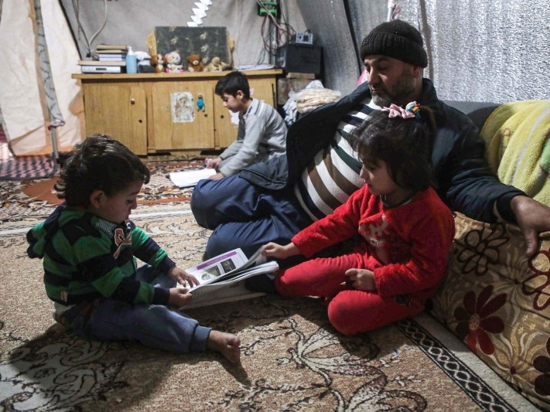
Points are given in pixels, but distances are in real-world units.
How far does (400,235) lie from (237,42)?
11.8 ft

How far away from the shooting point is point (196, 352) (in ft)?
3.88

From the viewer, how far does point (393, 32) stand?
134 cm

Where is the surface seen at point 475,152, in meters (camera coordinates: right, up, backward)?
(0.57, 0.15, -1.33)

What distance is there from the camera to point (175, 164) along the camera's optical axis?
3.80 metres

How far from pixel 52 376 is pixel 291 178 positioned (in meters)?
0.92

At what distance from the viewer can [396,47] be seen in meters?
1.34

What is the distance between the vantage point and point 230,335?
1.14 metres

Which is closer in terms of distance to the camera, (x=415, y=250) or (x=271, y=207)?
(x=415, y=250)

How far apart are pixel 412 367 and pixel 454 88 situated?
1.42 meters

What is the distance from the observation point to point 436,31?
2.17m

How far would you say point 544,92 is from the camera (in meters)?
1.55

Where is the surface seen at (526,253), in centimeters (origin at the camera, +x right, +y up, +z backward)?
(59, -11, -109)

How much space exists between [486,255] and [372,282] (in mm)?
304

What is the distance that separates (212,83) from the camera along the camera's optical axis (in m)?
3.95

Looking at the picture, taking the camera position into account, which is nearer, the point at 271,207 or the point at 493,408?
the point at 493,408

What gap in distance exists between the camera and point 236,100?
106 inches

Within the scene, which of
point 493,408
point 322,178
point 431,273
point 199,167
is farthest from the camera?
point 199,167

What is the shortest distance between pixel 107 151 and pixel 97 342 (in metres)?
0.50

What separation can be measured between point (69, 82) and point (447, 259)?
3.87 meters

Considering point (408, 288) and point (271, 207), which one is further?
point (271, 207)

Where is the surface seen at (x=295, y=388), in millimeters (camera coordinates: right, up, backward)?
(47, -405, -1044)

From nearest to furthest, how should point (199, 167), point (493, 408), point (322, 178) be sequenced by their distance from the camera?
point (493, 408)
point (322, 178)
point (199, 167)
